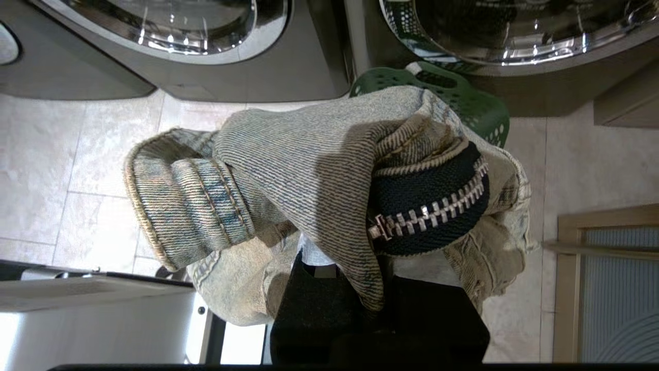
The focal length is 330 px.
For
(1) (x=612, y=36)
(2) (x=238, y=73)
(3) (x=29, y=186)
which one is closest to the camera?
(1) (x=612, y=36)

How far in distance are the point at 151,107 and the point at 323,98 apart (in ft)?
2.224

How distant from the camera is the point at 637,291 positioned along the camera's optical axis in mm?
695

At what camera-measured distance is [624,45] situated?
0.646 meters

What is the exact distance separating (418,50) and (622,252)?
24.94 inches

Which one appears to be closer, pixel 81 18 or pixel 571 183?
pixel 81 18

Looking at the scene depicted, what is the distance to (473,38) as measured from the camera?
681 millimetres

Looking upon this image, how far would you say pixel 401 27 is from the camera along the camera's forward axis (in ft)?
2.178

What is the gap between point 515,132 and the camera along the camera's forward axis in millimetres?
1051

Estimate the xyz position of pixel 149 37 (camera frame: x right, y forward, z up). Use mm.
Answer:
(-433, 803, 351)

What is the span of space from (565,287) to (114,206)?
1.512 m

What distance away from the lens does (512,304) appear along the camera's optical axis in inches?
39.00

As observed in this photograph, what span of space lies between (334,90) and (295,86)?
0.404 feet

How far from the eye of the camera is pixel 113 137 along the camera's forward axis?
1277mm

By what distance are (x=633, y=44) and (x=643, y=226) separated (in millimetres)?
366

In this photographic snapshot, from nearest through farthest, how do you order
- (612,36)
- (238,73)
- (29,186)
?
1. (612,36)
2. (238,73)
3. (29,186)

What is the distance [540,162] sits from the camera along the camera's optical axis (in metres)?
1.027

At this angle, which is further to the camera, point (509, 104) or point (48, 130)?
point (48, 130)

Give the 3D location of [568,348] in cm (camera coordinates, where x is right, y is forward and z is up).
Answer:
(64.8, 89.6, -44.6)

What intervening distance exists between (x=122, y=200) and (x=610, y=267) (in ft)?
4.929

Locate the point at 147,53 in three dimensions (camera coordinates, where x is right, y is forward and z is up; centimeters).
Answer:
(-45.6, 84.0, 32.5)

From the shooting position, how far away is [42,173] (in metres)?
1.316
